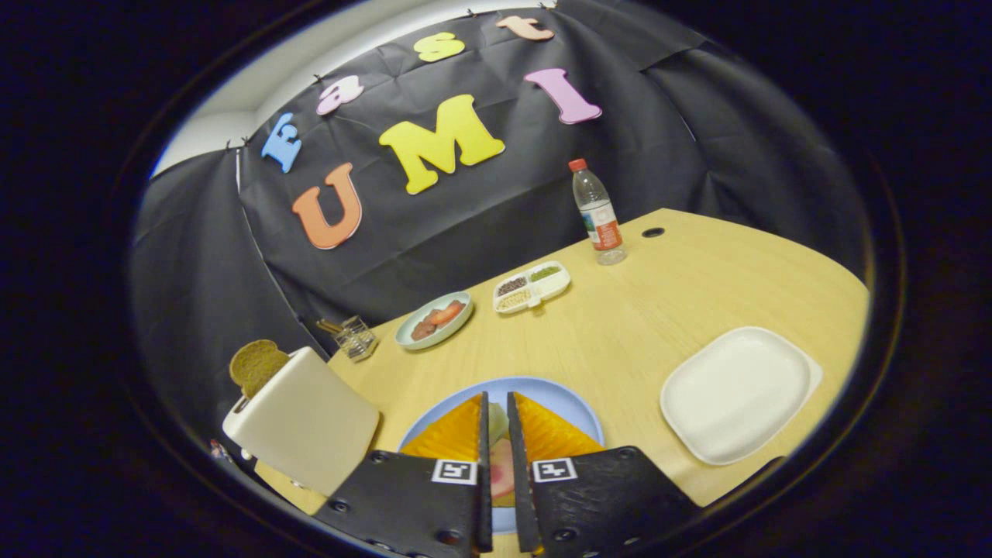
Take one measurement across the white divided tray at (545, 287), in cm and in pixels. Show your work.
Actual size ≈ 17.2 cm
Opposite edges: (493, 303), (568, 272)
Apparent size = √((568 - 493)² + (303 - 272)²) = 81 px
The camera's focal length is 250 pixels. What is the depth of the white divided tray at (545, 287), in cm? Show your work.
Distance = focal length · actual size / apparent size = 250 · 17.2 / 81 = 53.1 cm
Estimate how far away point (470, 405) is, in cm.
12.4
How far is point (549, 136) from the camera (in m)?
0.671
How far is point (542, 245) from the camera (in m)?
0.809
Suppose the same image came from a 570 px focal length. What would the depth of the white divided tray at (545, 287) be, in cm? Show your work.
Distance = focal length · actual size / apparent size = 570 · 17.2 / 81 = 121.0 cm
